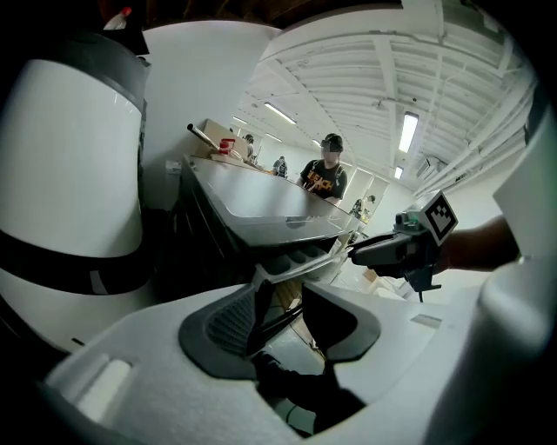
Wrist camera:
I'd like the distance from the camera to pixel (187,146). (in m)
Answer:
1.076
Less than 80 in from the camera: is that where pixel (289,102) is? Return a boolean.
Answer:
false
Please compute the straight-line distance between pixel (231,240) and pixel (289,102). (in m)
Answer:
4.242
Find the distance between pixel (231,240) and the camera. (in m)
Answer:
0.122
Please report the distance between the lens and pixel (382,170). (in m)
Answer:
4.382
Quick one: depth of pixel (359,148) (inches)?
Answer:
154.0
